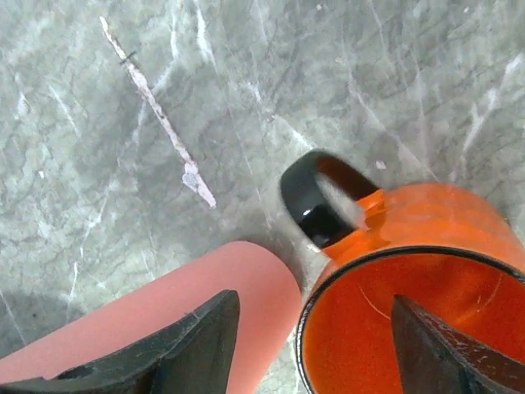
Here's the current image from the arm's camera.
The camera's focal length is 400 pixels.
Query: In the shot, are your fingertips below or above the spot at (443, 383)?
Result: Above.
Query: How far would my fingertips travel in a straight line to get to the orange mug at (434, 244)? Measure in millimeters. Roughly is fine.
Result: Roughly 52 mm.
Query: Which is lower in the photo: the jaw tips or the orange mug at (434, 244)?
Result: The jaw tips.
